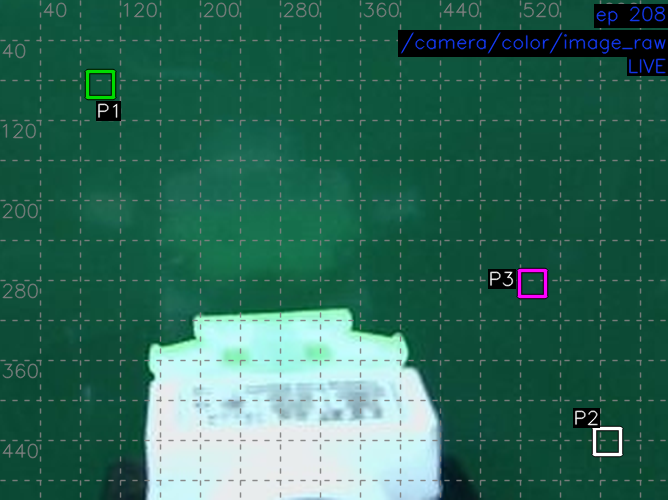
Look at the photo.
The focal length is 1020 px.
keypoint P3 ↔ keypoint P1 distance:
0.076 m
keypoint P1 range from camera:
0.148 m
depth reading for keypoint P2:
0.187 m
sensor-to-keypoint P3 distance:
0.171 m
